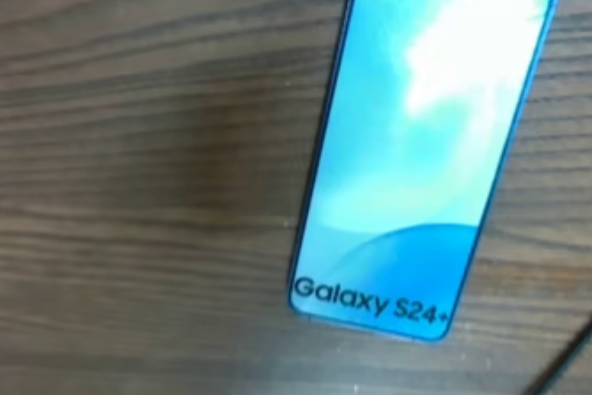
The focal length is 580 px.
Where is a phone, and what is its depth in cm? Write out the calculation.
Location: (449, 20)
Endpoints: (322, 118), (504, 157)
Size in the image = sqrt((504 - 322)^2 + (157 - 118)^2) = 186 px
Real size: about 7.5 cm
Distance = focal length * real size / size in the image = 580 * 7.5 / 186 = 23.4 cm
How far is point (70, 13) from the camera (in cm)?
22.5
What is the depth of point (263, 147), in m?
0.243
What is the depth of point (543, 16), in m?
0.216
